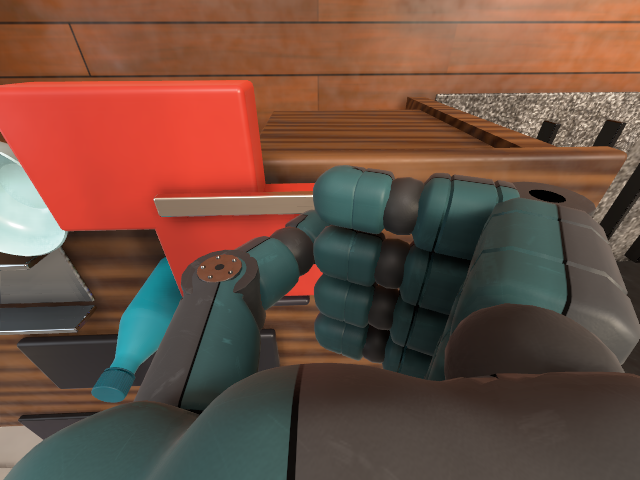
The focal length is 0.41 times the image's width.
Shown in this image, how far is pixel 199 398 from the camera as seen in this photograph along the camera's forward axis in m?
0.073

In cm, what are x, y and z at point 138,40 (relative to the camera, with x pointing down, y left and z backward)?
(-62.9, 57.2, -87.0)

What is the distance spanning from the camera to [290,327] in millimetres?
543

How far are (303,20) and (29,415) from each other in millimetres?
1315

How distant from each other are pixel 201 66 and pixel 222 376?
1.099 meters

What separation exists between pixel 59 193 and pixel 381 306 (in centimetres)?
33.3

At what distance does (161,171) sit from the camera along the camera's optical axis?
0.268 meters

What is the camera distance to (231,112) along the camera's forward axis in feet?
0.790

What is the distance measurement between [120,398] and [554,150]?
24.06 inches

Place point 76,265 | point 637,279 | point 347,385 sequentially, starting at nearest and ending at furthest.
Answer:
1. point 347,385
2. point 76,265
3. point 637,279

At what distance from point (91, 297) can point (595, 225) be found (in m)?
0.615

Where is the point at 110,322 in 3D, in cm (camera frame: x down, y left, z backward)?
(15.4, 39.1, -51.5)

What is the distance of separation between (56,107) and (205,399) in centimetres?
29.4

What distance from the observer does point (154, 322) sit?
0.337 meters

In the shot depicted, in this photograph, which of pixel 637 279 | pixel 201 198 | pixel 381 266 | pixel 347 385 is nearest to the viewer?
pixel 347 385

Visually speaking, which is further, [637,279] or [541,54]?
[637,279]

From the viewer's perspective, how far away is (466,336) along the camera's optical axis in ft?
0.167

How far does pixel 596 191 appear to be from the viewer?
0.400 metres

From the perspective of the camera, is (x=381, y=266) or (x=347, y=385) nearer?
(x=347, y=385)

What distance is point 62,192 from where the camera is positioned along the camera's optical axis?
27.6 cm

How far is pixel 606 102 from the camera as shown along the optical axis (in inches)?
39.88

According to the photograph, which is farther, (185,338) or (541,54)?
(541,54)

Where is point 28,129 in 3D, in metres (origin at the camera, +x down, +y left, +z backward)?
(-0.097, 0.256, -0.242)
